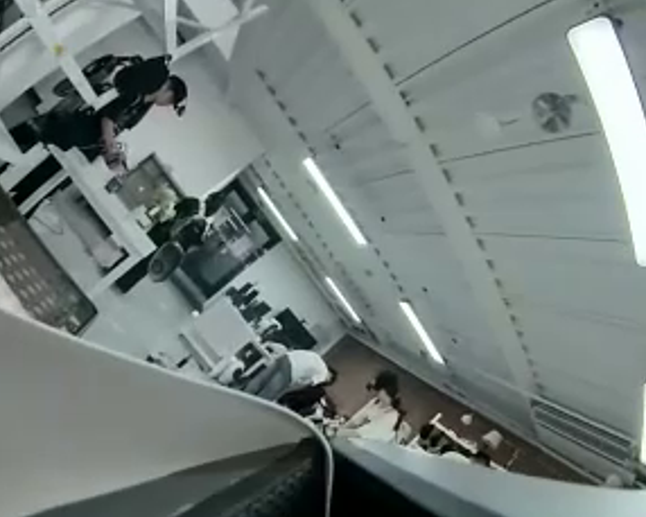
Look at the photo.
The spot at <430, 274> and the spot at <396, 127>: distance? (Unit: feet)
5.3

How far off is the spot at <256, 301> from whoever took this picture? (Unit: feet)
14.5

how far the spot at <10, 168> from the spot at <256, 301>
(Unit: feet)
11.4

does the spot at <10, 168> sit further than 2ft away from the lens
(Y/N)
Y

